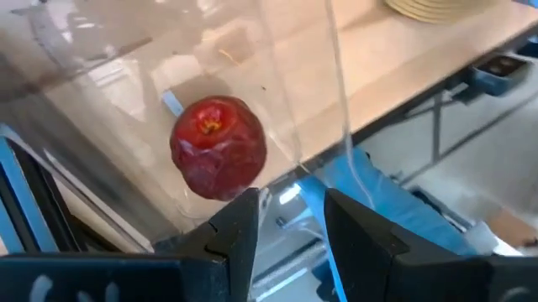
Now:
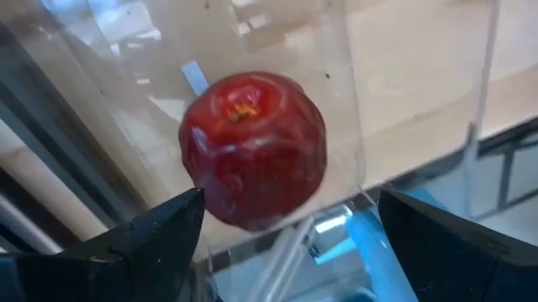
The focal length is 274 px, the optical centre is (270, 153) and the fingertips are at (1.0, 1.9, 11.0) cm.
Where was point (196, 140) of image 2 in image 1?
[184, 148]
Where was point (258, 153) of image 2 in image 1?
[223, 151]
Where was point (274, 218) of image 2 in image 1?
[238, 190]
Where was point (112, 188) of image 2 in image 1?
[119, 186]
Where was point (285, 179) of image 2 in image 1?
[240, 164]
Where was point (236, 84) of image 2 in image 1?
[203, 107]
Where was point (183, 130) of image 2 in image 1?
[174, 142]
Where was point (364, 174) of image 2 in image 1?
[300, 151]
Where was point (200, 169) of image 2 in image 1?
[189, 166]
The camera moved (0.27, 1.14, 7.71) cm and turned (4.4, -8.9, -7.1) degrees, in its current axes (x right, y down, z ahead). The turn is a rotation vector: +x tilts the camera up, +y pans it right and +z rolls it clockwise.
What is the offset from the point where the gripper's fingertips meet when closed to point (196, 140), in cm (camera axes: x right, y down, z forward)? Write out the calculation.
Match in image 1: (184, 148)
Lens distortion: small
Corrected for the turn = (184, 148) rotated by (-4.4, 8.9, 7.1) degrees = (229, 161)
Disparity in x = 229 - 196 = 33 px
Pixels from centre = 229 - 270 = -41 px
Depth = (focal length * move right - pixels from centre * move ahead) / disparity = (274 * 0.27 - (-41) * 7.71) / 33 = (73.98 - (-316.11)) / 33 = 390.09 / 33 = 11.8 cm
Right of the camera = (x - centre x) * depth / focal length = (196 - 270) * 11.8 / 274 = -3.2 cm
Down from the camera = (y - centre y) * depth / focal length = (140 - 153) * 11.8 / 274 = -0.6 cm
From the fingertips = (right, down, depth) - fingertips = (-3.2, -0.6, 11.8) - (1.0, 1.9, 11.0) = (-4.2, -2.5, 0.8) cm
If I closed now, would that point be between the fingertips? no
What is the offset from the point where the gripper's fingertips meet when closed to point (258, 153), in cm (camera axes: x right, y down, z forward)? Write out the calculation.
Match in image 1: (223, 151)
Lens distortion: small
Corrected for the turn = (223, 151) rotated by (-4.4, 8.9, 7.1) degrees = (265, 169)
Disparity in y = 169 - 153 = 16 px
Pixels from centre = 169 - 153 = 16 px
Depth = (focal length * move down - pixels from centre * move ahead) / disparity = (274 * 1.14 - 16 * 7.71) / 16 = (312.36 - 123.36) / 16 = 189 / 16 = 11.8 cm
Right of the camera = (x - centre x) * depth / focal length = (258 - 270) * 11.8 / 274 = -0.5 cm
Down from the camera = (y - centre y) * depth / focal length = (153 - 153) * 11.8 / 274 = 0.0 cm
From the fingertips = (right, down, depth) - fingertips = (-0.5, 0.0, 11.8) - (1.0, 1.9, 11.0) = (-1.5, -1.9, 0.8) cm
If I closed now, would that point be between the fingertips? maybe
